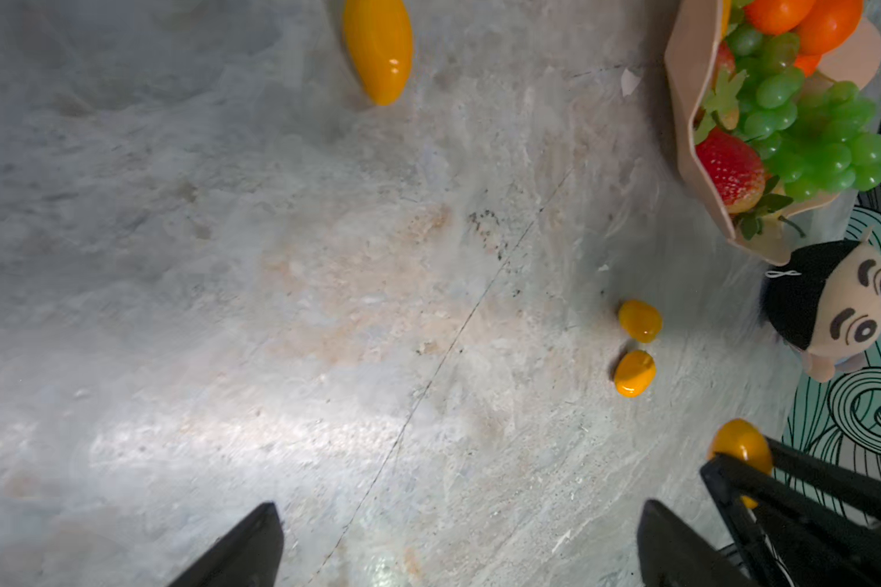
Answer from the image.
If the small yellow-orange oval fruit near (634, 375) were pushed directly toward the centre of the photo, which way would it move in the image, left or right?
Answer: left
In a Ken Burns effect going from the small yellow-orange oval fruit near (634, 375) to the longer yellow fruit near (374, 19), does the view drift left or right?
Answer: left
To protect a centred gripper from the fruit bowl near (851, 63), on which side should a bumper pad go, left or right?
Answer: right
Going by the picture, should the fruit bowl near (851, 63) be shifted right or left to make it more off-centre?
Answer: right
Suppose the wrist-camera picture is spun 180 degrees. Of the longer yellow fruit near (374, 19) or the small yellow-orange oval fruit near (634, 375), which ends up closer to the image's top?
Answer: the small yellow-orange oval fruit
